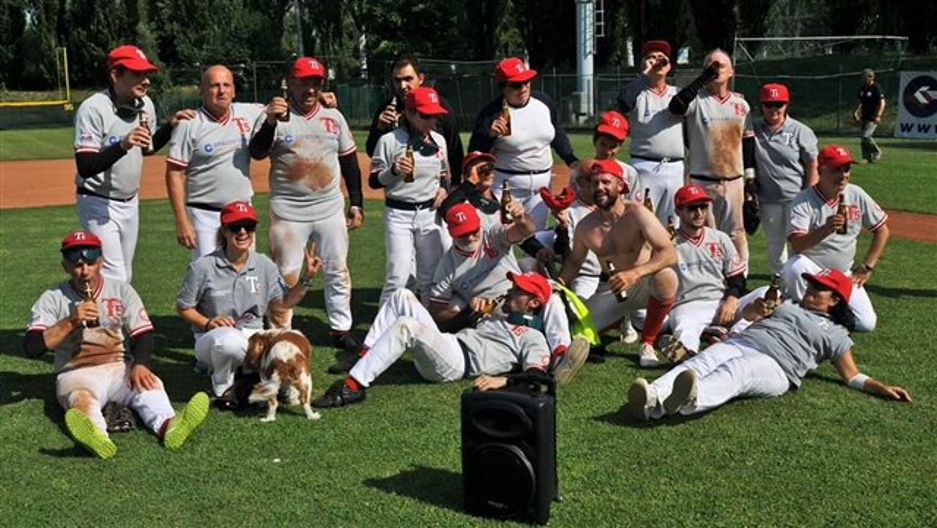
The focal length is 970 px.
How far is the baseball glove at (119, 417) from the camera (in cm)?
576.6
